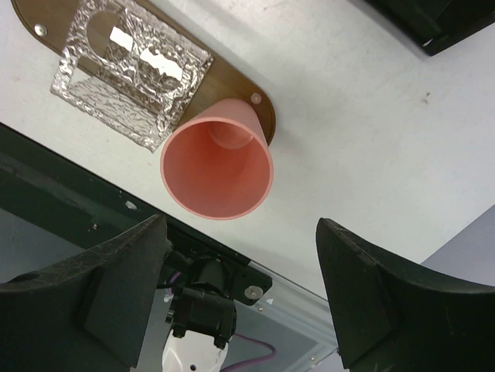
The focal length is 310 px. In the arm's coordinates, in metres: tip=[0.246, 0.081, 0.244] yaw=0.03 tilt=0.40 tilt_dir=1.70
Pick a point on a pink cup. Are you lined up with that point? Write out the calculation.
Pink cup: at (217, 164)
Spot straight below the gripper: (251, 108)
Gap right in the picture ≈ -0.033 m
Gap up in the picture ≈ -0.044 m
Picture right, in the arm's axes = (cos(yaw), sin(yaw)) = (cos(0.03), sin(0.03)) = (1.000, 0.030)
Picture up, in the arm's axes = (-sin(yaw), cos(yaw)) = (-0.030, 1.000)
Move = gap right × picture right + gap up × picture up = -0.033 × (1.000, 0.030) + (-0.044) × (-0.030, 1.000) = (-0.032, -0.045) m
New position = tip + move = (0.246, 0.081) + (-0.032, -0.045) = (0.214, 0.036) m
Distance to move = √((-0.032)² + (-0.045)²) = 0.055 m
Lined up (within 0.02 m)? 0.055 ≥ 0.02, so no
